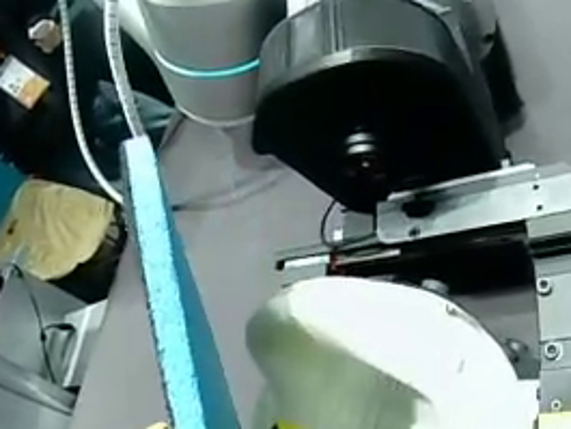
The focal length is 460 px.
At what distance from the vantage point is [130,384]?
0.34m

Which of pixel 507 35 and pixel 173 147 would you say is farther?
pixel 173 147

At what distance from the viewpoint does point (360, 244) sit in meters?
0.18

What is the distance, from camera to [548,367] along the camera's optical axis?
0.12 meters

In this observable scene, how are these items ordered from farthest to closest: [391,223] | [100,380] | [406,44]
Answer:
[100,380]
[391,223]
[406,44]

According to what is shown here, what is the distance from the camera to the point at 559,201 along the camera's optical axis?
12.6 centimetres

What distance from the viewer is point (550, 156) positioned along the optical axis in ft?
0.69

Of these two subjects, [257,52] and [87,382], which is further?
[87,382]

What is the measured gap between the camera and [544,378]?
11.6 cm

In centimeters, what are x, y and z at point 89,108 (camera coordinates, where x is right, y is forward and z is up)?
(-58.6, 128.0, 33.5)

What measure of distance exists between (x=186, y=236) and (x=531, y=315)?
1.006ft

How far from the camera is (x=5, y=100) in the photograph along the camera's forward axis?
1.12 m

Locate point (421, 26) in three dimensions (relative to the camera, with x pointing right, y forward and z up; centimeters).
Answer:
(3.9, 11.7, 5.3)

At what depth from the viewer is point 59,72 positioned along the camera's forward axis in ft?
3.78

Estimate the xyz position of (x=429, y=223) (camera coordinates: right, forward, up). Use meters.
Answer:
(0.050, 0.152, -0.002)

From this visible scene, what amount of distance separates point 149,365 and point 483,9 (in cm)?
32.9

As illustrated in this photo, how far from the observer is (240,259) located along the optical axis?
0.33 meters

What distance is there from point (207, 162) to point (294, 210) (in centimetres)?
16.9

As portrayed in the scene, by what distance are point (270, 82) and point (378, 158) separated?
0.04 m

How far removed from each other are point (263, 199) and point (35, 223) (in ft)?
6.62

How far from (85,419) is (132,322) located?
0.10 m

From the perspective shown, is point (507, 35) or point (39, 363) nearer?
point (507, 35)

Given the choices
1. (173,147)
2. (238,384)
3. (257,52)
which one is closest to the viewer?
(238,384)
